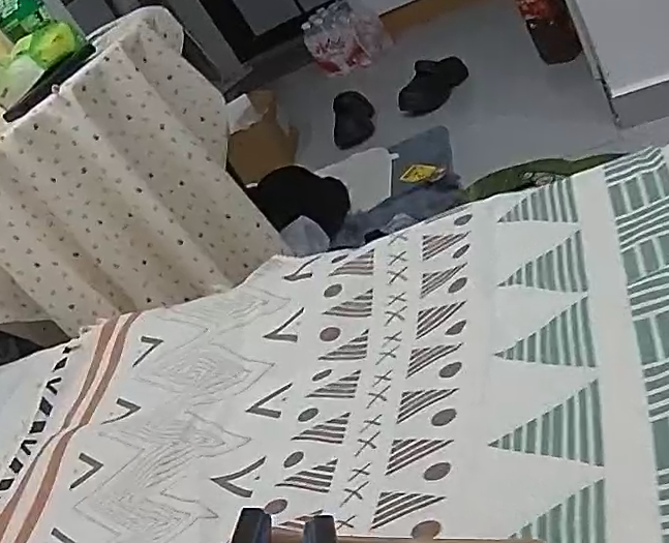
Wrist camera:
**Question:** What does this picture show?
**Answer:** A patterned white cloth with green, brown and orange designs fills the foreground, with a spotted cream cloth, black shoes, a cardboard box and piled items on the floor beyond it.

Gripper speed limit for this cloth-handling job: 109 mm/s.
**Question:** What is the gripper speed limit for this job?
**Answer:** 109 mm/s

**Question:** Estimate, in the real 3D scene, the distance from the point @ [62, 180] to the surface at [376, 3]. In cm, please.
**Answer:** 207.7 centimetres.

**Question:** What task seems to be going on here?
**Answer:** The gripper seems to be working over the patterned cloth, perhaps to straighten or handle it, but the exact task isn't clear.

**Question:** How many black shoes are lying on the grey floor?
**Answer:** There are two black shoes on the floor.

